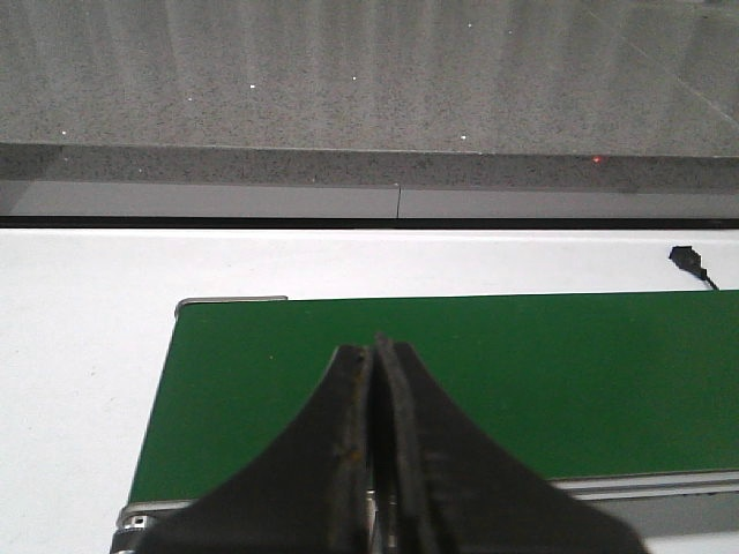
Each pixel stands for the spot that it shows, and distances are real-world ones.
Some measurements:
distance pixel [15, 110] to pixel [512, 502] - 67.2 centimeters
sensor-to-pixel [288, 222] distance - 61.6 centimeters
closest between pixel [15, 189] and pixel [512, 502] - pixel [512, 502]
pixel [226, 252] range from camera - 57.4 centimeters
